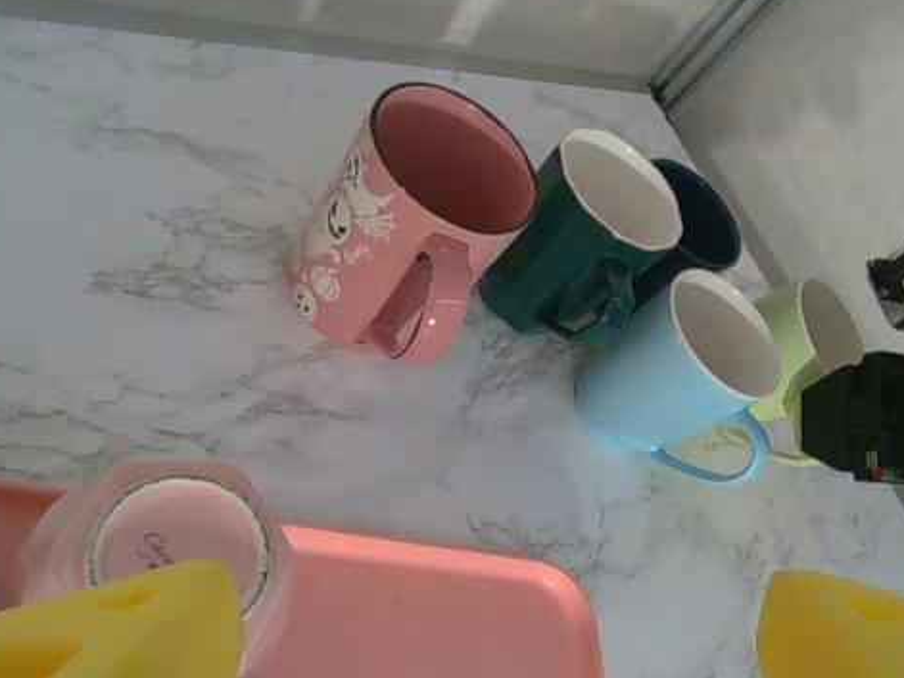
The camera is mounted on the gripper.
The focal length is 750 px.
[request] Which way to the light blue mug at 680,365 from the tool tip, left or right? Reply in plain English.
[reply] Right, that's it.
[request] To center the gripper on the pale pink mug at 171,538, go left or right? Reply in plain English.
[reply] Left, that's it.
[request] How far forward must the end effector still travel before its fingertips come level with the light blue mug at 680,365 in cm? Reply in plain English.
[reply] Estimated 28.0 centimeters.
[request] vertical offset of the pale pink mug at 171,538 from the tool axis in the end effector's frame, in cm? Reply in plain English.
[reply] The TCP, moving up or down in the tool frame to center on the pale pink mug at 171,538, needs to go 6.6 centimeters down.
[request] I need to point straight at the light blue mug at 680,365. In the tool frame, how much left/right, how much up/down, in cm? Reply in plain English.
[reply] The gripper should go 9.2 centimeters to the right and 12.1 centimeters down.
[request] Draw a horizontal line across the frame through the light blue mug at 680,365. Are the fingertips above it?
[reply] No.
